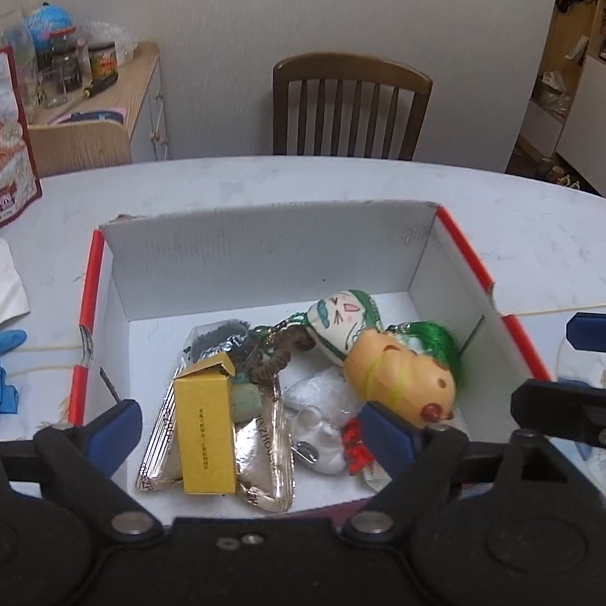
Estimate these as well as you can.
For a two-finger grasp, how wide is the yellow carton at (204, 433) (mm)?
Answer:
About 32 millimetres across.
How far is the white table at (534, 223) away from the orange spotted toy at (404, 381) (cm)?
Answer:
They're about 45.8 centimetres apart.
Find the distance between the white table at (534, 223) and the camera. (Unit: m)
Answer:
Around 0.486 metres.
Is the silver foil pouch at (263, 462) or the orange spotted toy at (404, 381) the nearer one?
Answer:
The orange spotted toy is nearer.
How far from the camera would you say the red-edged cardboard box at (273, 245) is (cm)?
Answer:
It's 31.8 centimetres away.
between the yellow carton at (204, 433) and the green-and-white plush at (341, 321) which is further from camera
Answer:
That's the green-and-white plush.
